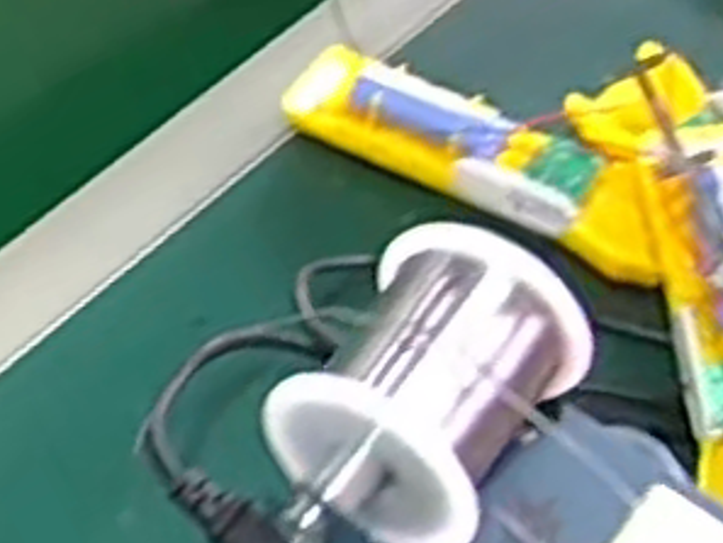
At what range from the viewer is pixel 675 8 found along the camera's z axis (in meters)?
0.65

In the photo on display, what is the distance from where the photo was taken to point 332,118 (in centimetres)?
57.8

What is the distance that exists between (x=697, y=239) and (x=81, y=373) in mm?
231

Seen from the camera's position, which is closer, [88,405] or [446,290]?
[446,290]

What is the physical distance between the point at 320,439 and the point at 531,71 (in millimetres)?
287

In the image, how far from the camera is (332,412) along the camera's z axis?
0.38 meters

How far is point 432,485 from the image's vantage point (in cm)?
36.7

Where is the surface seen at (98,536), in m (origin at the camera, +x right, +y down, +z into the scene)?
(-0.094, 0.095, 0.482)

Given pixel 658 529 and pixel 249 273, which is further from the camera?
pixel 249 273

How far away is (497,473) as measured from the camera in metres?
0.42

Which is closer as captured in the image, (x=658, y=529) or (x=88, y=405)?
(x=658, y=529)

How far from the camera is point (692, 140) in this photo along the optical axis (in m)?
0.56

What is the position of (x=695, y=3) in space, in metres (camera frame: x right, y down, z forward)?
(0.144, -0.116, 0.653)

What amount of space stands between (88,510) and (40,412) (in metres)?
0.04

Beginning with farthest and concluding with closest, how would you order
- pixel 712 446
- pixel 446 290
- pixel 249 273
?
pixel 249 273
pixel 712 446
pixel 446 290

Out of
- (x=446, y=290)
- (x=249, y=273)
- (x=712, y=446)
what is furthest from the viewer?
(x=249, y=273)

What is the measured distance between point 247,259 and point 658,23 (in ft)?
0.73

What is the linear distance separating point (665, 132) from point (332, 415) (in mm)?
223

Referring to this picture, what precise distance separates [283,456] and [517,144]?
211 mm

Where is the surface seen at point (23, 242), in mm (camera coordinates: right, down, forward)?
(-135, -12, 546)

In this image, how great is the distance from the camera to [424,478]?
1.202ft

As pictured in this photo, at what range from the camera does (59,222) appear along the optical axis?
1.801 ft

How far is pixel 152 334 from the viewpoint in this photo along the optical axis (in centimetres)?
53.1
